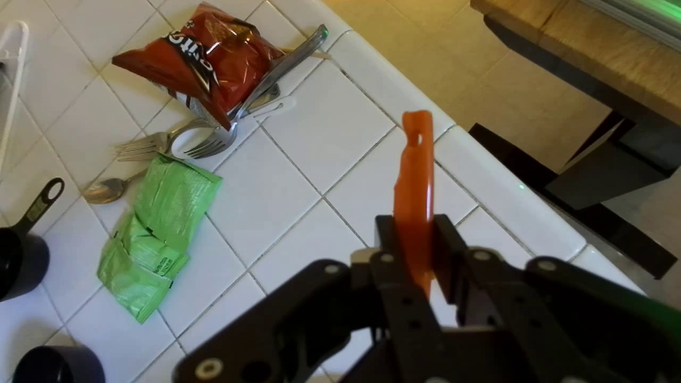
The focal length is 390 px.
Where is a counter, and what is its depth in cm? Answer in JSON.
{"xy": [265, 186], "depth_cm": 42.8}
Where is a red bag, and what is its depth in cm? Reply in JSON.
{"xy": [212, 64], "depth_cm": 42.6}
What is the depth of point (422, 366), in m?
0.07
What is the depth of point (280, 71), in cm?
43.3
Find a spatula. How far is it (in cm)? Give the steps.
Pixel: (416, 186)
Endpoints: (393, 203), (433, 203)
Apparent size = 433 - 393 = 40 px
Actual size ~ 1.6 cm
Depth = focal length * actual size / apparent size = 390 * 1.6 / 40 = 15.6 cm
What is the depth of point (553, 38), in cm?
46.9
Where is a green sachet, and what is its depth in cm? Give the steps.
Pixel: (157, 244)
Endpoints: (119, 303), (194, 165)
Apparent size = sqrt((194 - 119)**2 + (303 - 165)**2) = 157 px
Actual size ~ 17.2 cm
Depth = focal length * actual size / apparent size = 390 * 17.2 / 157 = 42.7 cm
